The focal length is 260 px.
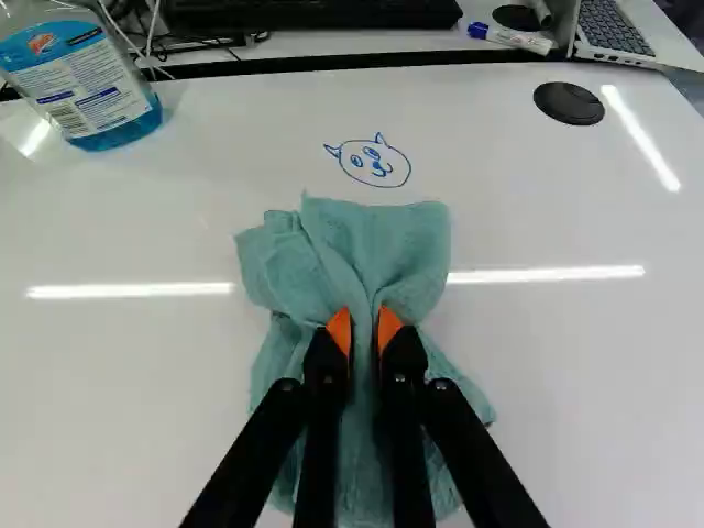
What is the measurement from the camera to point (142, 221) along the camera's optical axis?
0.859ft

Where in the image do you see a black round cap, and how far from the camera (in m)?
(569, 101), 0.335 m

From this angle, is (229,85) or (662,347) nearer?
(662,347)

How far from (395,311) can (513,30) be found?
518 millimetres

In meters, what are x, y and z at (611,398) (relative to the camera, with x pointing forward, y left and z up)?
(0.192, -0.187, -0.094)

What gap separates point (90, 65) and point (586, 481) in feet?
1.78

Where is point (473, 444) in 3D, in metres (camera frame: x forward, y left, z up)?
(0.097, -0.041, -0.064)

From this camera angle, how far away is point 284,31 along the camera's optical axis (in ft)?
1.32

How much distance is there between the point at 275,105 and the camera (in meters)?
0.34

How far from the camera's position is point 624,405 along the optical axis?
0.623 feet

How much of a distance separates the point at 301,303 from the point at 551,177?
29.6cm

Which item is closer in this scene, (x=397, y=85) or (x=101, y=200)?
(x=101, y=200)

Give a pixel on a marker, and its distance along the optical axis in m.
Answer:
(512, 37), 0.373 m

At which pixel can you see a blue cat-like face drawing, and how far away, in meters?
[374, 164], 0.292 meters

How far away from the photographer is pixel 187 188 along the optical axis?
0.917 ft

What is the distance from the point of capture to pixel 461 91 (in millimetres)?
347

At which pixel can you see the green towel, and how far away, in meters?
(380,243), 0.190 meters

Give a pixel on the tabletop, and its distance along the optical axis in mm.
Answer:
(133,385), 198 mm

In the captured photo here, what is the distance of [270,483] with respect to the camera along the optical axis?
0.341ft

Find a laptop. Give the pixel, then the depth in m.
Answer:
(622, 26), 0.387 m

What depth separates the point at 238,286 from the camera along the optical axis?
0.761 feet

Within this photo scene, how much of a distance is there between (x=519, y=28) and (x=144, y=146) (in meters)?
0.57

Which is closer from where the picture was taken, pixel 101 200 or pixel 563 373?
pixel 563 373
